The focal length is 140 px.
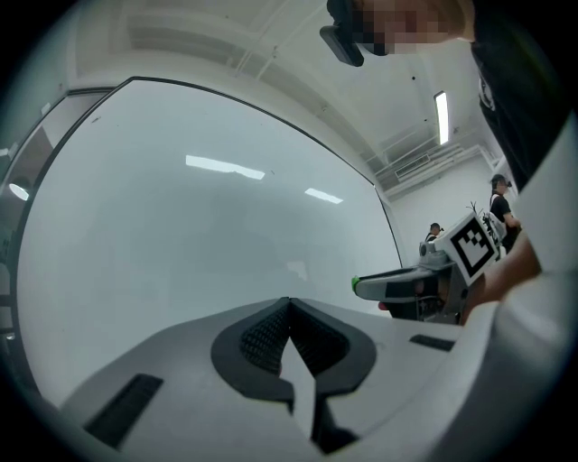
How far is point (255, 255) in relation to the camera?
0.626 ft

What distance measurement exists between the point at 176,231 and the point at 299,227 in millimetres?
199

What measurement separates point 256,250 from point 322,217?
0.189m

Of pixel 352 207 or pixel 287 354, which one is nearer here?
pixel 287 354

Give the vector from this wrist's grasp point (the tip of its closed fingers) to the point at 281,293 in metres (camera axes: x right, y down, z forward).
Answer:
(-0.019, 0.042, 0.085)

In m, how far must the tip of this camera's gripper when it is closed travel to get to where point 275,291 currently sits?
0.093

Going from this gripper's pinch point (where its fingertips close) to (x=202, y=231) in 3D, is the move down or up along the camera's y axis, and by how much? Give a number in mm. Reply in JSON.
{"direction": "up", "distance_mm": 53}

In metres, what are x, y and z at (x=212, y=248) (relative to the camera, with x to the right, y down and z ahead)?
(-0.097, 0.023, 0.159)

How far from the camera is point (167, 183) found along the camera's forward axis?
0.144 meters

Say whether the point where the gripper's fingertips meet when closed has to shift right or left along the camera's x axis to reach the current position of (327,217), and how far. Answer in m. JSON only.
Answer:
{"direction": "right", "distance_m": 0.088}

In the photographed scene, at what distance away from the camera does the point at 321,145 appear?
1.586 ft

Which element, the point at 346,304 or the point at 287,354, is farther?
the point at 346,304

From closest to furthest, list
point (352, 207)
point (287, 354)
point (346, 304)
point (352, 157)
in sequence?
point (287, 354)
point (346, 304)
point (352, 207)
point (352, 157)

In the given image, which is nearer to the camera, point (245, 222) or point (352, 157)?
point (245, 222)

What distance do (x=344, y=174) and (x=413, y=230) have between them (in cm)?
362.4

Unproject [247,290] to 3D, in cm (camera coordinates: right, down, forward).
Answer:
(-5.5, 7.9, 16.8)

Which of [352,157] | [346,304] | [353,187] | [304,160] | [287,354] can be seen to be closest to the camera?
[287,354]

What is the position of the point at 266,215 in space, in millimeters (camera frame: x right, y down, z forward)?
(-37, -26, 225)

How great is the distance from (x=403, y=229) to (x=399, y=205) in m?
0.672

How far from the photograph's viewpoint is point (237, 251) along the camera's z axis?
0.584 feet

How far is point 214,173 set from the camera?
0.191 m

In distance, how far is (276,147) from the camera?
12.03 inches

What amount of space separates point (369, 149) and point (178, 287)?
352.9 centimetres

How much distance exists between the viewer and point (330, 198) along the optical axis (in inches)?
14.53

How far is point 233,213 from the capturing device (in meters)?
0.191

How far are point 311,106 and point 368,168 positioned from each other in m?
1.925

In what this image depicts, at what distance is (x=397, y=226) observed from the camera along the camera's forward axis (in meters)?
3.003
